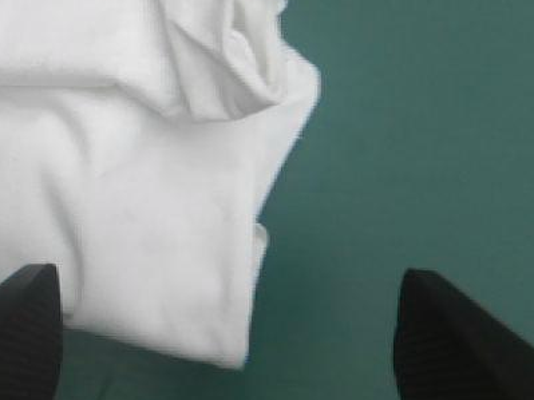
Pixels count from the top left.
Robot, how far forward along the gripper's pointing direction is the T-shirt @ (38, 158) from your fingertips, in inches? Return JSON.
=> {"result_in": 4.0}
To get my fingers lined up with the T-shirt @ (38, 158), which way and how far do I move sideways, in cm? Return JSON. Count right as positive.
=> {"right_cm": -6.3}
